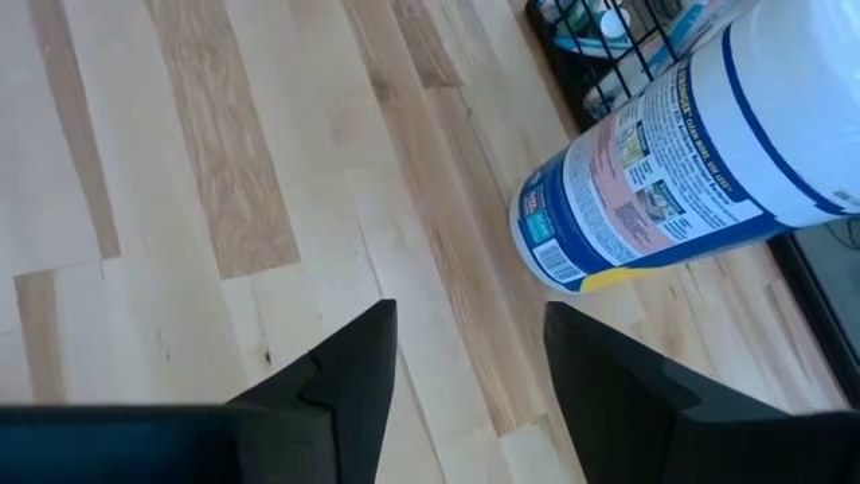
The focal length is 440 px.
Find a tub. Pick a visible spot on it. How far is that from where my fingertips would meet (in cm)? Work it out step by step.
Where the fingertips would meet: at (472, 318), depth ≈ 10.9 cm
Tub: at (672, 153), depth ≈ 21.2 cm
Ahead = object depth - fingertip depth = 21.2 - 10.9 = 10.3 cm
Right of the fingertips ≈ 10.8 cm
Down from the fingertips ≈ -6.2 cm
Distance = sqrt(ahead^2 + right^2 + down^2) = sqrt(10.3^2 + 10.8^2 + (-6.2)^2) = 16.2 cm
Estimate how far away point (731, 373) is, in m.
0.393
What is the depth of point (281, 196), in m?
0.275
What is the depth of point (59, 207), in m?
0.225
